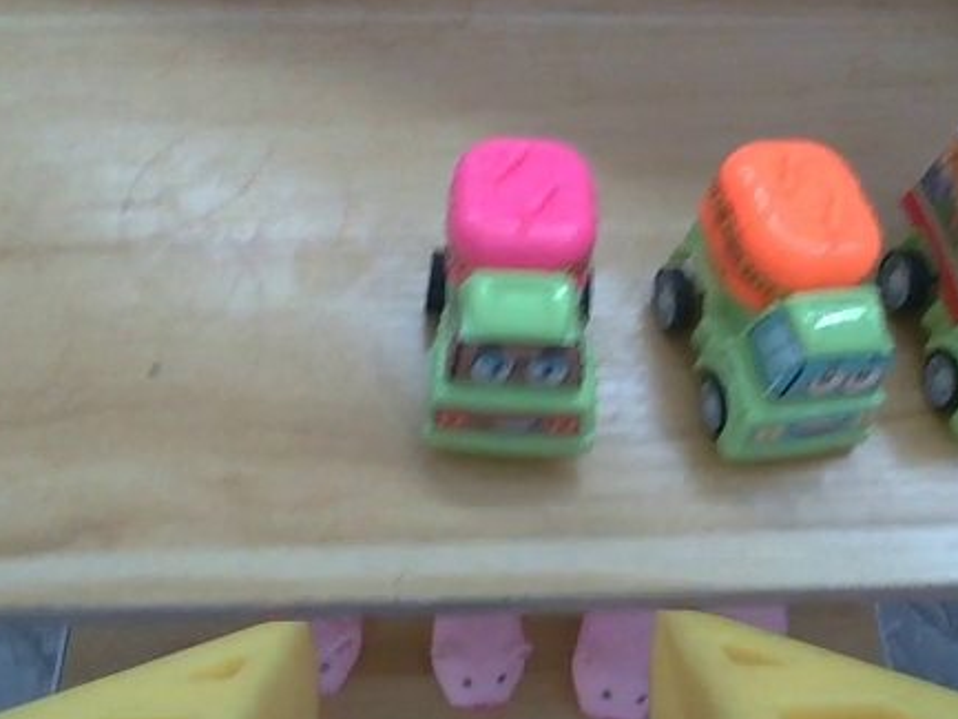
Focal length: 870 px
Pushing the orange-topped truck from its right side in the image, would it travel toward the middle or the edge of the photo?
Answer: the middle
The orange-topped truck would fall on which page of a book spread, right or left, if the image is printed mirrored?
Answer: left
